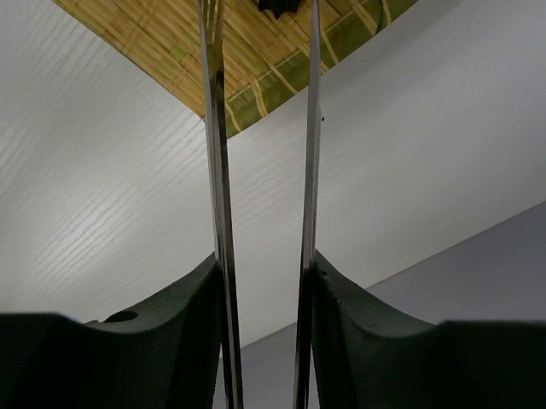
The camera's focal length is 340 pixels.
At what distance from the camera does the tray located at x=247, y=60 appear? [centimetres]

15.8

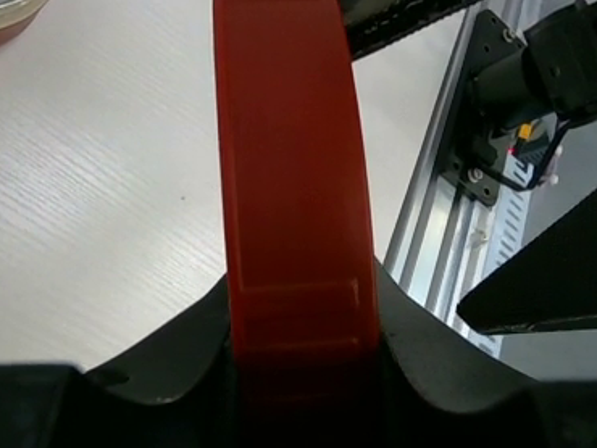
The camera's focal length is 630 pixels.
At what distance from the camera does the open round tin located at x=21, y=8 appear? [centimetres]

29.8

